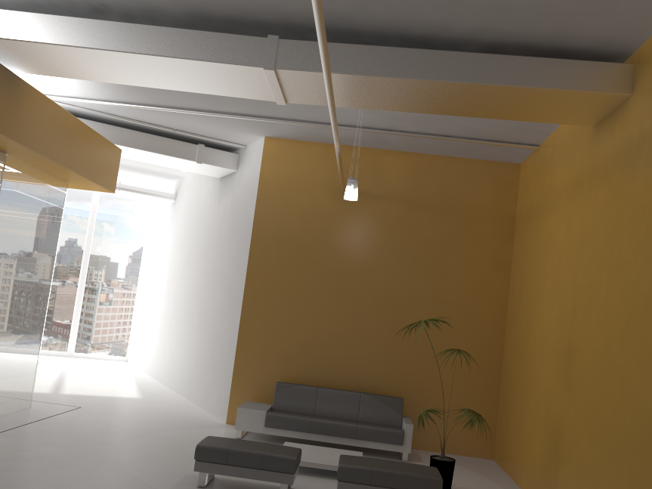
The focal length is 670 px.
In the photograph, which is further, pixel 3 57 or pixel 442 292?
pixel 442 292

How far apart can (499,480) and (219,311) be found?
5.20m

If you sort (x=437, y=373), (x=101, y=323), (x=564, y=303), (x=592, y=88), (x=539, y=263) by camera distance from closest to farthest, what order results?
(x=592, y=88) < (x=564, y=303) < (x=539, y=263) < (x=437, y=373) < (x=101, y=323)

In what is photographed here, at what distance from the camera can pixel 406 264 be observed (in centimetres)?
1032

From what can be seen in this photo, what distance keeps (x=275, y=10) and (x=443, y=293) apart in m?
5.52

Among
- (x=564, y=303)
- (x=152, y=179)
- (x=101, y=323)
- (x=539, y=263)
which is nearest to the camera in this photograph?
(x=564, y=303)

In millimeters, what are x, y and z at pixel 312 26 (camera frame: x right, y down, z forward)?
(-129, -2070, 6361)

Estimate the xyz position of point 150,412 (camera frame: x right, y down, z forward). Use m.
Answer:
(-2.72, 2.60, 10.40)

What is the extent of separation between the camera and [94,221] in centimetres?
1712

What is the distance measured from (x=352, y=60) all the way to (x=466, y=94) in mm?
1148

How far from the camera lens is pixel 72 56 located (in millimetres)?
6620

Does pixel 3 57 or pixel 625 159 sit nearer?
pixel 625 159

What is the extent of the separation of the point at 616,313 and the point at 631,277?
401 mm

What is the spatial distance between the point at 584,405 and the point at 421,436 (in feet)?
13.3

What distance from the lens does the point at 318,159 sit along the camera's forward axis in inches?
416

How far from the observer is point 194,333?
1241cm

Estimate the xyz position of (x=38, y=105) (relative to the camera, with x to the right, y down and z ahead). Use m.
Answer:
(-3.36, -1.62, 7.81)

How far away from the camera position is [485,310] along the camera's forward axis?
10.2 meters

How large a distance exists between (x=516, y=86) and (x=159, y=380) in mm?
10516

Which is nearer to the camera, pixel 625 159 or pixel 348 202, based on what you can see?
pixel 625 159

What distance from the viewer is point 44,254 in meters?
9.40

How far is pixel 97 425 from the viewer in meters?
8.93

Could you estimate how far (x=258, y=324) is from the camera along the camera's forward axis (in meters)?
10.3
